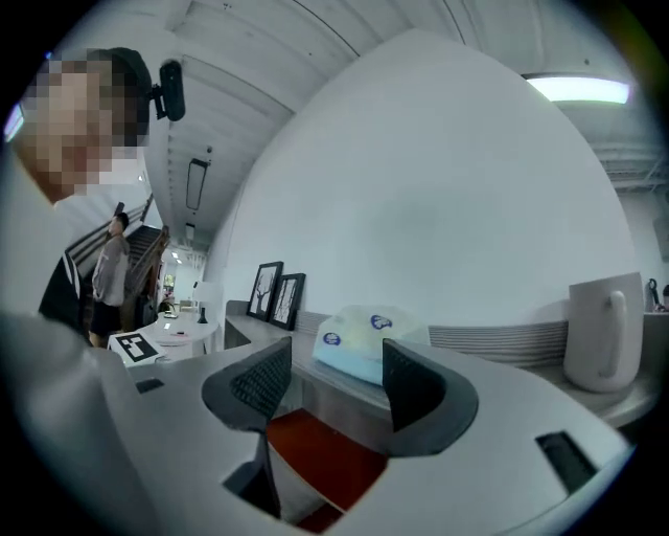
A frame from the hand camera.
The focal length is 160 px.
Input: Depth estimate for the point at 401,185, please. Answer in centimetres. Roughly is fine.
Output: approximately 28 cm
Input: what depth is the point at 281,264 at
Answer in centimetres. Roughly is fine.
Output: approximately 52 cm
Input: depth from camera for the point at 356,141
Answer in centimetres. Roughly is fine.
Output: approximately 40 cm
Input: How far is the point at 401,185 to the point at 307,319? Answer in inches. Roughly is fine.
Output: approximately 14 in
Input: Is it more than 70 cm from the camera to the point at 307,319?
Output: no
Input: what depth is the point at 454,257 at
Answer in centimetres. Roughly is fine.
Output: approximately 20 cm
